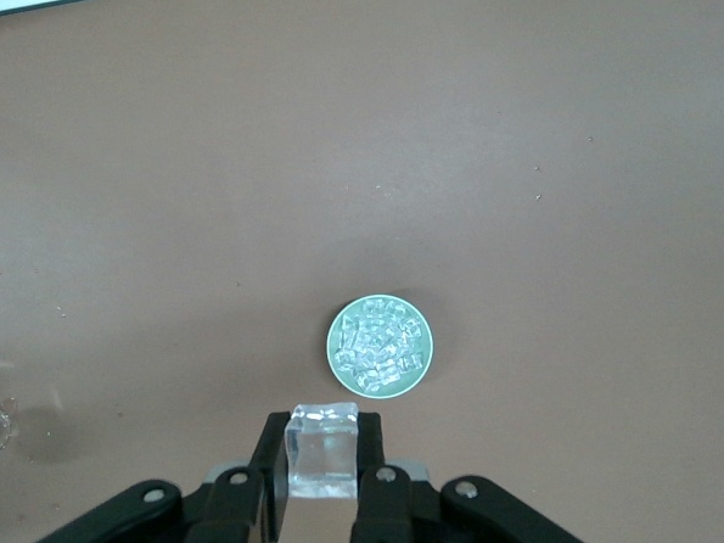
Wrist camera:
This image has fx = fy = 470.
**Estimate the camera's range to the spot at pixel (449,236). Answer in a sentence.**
The camera is 0.635m from the spot at pixel (449,236).

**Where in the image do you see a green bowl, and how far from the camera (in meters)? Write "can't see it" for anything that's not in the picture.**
(336,326), 0.604m

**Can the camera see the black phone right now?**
no

